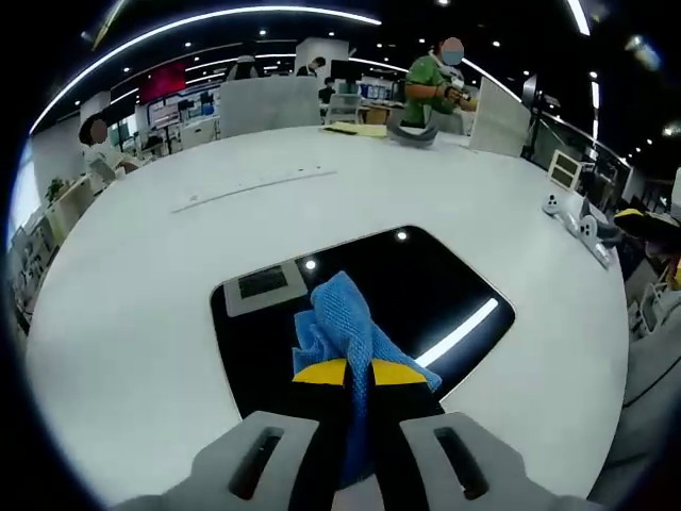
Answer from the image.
what is distance of pixel <326, 306> to the camera
[a] 127 mm [b] 67 mm
-> [a] 127 mm
Can you tell how far the white table at pixel <161, 277> is from the camera?
[a] 100 mm [b] 35 mm [c] 170 mm [d] 59 mm
-> [c] 170 mm
Tell me if the cleaning cloth at pixel <346, 319> is beyond 50 mm from the camera.
[a] Yes [b] No
-> [a] Yes
Next, the distance between the cleaning cloth at pixel <346, 319> and the white table at pixel <161, 277>.
[a] 431 mm [b] 203 mm
-> [b] 203 mm
Let me know the depth of pixel <192, 273>.
[a] 180 mm [b] 122 mm
-> [a] 180 mm
Tell me how far into the scene pixel <195, 106> sits, measured from the camera.
[a] 3321 mm [b] 11702 mm [c] 21967 mm [d] 6234 mm
-> [a] 3321 mm
Could you estimate how far pixel <474, 178> is from the camera?
[a] 843 mm [b] 461 mm [c] 252 mm
-> [b] 461 mm
